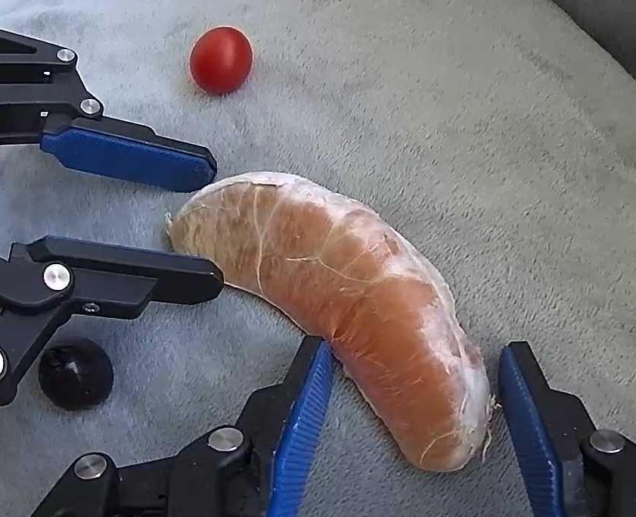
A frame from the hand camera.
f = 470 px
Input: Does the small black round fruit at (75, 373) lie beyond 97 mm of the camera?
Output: yes
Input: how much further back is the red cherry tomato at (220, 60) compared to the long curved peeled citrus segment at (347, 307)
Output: about 39 mm
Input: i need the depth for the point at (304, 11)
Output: about 179 mm
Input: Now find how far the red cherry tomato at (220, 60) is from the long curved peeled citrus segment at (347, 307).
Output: about 101 mm
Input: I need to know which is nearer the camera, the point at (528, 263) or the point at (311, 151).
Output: the point at (528, 263)
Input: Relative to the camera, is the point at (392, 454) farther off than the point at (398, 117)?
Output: no
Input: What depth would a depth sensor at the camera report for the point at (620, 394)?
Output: about 107 mm
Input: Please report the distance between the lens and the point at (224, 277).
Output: about 136 mm
